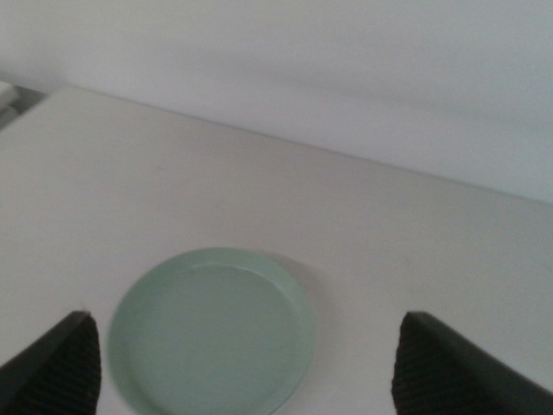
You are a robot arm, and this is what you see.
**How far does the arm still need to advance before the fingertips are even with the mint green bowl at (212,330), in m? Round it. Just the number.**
0.32

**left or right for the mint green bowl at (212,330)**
left

